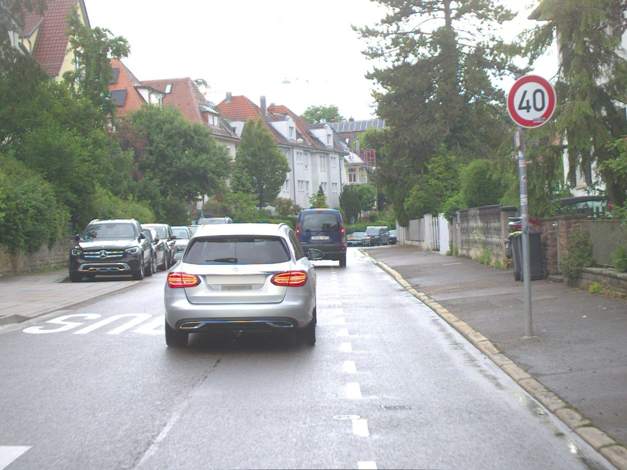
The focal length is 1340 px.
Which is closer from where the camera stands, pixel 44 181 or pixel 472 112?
pixel 44 181

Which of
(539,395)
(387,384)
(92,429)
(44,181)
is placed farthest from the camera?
(44,181)

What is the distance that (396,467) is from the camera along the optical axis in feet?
26.7

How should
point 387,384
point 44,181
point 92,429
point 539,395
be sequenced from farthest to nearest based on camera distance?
1. point 44,181
2. point 387,384
3. point 539,395
4. point 92,429

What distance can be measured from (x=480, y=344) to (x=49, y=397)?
5.74 metres

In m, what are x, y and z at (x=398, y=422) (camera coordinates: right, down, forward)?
(0.63, 1.37, 9.90)

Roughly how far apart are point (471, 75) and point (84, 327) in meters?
47.6

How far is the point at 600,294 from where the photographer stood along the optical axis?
19.8 meters

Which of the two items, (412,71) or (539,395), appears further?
(412,71)

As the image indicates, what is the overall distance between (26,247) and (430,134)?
26.5 metres

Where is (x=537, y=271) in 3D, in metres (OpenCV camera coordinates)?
(4.14, 0.67, 24.79)

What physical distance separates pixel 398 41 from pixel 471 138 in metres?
5.76

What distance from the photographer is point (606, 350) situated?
13097 millimetres

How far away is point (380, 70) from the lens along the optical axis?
214 ft

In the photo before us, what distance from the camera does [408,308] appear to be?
2086 cm

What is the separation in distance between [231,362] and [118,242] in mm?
21323

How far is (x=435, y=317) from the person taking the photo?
19.9 meters

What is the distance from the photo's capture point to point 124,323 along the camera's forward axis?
744 inches

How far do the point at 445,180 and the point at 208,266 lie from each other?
45162mm

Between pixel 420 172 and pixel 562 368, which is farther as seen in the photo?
pixel 420 172

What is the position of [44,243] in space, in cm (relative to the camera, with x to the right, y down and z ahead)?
(-794, 23, 3973)

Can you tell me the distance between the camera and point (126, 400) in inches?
436

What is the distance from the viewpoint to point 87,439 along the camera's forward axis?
9.35 m
